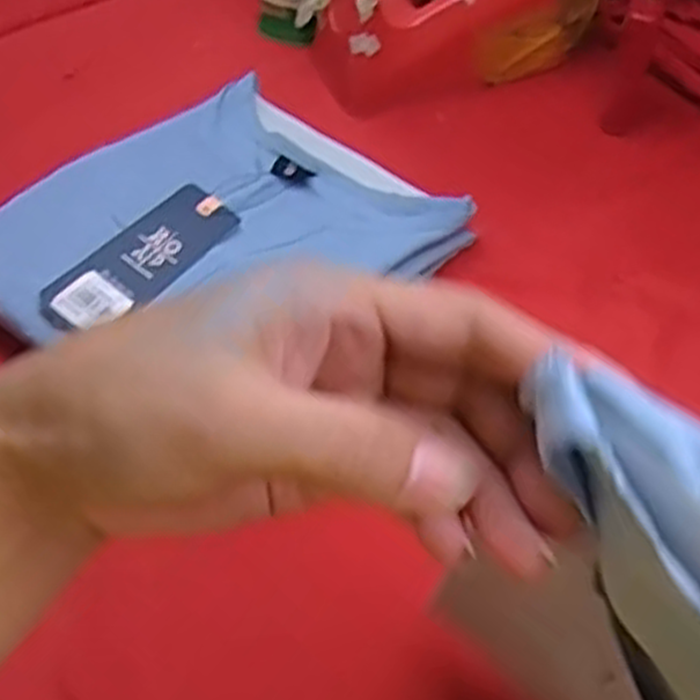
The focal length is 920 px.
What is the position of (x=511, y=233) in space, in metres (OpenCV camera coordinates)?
(0.107, -0.078, 0.608)

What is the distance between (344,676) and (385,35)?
445 millimetres

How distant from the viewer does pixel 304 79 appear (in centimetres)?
73.6

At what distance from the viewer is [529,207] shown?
625 mm

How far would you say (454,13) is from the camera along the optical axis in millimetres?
675

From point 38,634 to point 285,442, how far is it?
277 millimetres

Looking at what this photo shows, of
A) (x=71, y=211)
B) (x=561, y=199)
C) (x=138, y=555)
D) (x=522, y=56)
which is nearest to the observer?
(x=138, y=555)

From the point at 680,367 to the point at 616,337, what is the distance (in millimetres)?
41

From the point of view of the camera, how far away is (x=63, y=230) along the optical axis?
556mm

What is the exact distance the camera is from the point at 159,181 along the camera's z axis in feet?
1.834

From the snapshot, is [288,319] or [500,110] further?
[500,110]

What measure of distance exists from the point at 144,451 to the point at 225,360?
0.026 m

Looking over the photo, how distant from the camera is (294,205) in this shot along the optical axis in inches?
22.73

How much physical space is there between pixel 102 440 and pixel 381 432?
6.0 centimetres

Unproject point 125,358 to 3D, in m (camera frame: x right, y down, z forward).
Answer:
(-0.050, 0.002, 0.202)

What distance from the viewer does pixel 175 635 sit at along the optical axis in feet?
1.389

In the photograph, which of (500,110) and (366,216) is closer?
(366,216)

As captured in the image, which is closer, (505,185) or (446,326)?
(446,326)

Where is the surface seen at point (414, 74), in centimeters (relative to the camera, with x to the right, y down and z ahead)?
(4.9, -20.7, 68.3)

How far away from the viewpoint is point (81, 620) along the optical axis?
415 millimetres

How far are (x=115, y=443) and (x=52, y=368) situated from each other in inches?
1.00

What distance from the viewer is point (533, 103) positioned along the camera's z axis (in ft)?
2.302

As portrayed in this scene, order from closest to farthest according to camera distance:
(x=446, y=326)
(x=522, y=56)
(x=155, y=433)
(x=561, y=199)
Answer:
(x=155, y=433) → (x=446, y=326) → (x=561, y=199) → (x=522, y=56)
